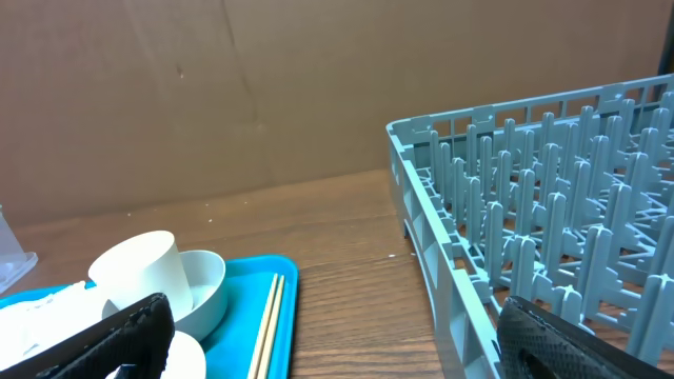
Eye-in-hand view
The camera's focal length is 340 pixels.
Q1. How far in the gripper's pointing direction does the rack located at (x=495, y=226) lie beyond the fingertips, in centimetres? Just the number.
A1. 18

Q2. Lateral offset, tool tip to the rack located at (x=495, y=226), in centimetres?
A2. right by 14

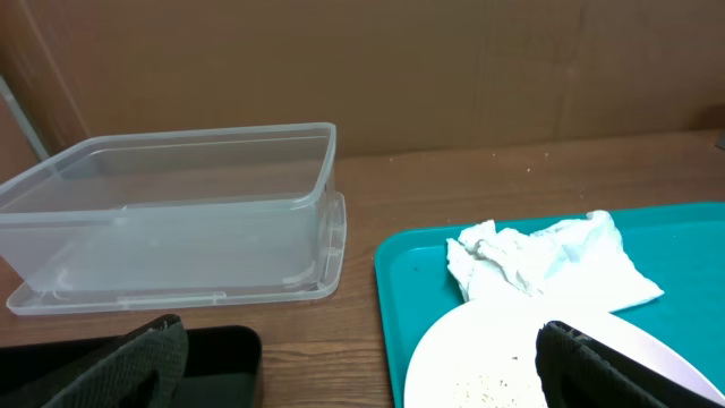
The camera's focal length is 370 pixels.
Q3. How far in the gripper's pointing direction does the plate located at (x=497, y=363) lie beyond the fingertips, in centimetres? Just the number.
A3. 11

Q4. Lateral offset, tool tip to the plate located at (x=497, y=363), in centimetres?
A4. right by 9

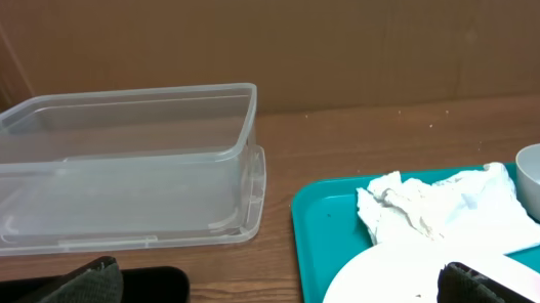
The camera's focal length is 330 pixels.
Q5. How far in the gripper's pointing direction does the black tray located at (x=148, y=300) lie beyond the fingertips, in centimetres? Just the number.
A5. 12

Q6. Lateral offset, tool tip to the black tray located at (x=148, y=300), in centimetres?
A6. left by 11

